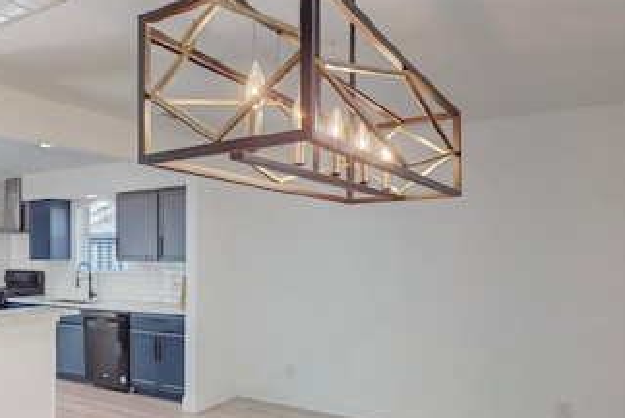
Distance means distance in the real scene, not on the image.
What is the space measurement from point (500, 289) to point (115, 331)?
12.2 ft

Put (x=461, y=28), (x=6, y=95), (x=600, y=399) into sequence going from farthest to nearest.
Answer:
(x=600, y=399), (x=6, y=95), (x=461, y=28)

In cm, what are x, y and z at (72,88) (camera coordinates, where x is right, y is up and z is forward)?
(-148, 73, 305)

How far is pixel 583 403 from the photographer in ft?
12.0

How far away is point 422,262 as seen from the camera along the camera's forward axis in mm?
4208

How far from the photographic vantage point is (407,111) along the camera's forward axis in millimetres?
3739

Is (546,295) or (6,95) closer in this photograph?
(6,95)

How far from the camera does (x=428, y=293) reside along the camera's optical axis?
4163 millimetres

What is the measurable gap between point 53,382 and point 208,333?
163cm

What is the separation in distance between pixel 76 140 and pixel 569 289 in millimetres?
3626

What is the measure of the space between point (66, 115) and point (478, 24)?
8.56ft

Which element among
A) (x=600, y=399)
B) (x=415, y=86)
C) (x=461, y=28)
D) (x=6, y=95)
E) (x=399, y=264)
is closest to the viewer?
(x=415, y=86)

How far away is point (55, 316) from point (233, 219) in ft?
7.25

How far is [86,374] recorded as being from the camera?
17.1ft

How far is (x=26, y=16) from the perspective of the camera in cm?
208

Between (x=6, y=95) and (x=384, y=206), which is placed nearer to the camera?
(x=6, y=95)

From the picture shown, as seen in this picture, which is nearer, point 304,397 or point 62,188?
point 304,397

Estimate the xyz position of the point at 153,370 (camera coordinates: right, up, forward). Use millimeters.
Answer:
(-1623, -1643, 4874)

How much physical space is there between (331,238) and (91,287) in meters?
3.39

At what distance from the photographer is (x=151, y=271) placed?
5.77m

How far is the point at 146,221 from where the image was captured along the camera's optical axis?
5334mm

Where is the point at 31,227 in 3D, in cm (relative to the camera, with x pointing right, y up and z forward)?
(-365, -25, 623)

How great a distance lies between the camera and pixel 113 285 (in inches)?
236
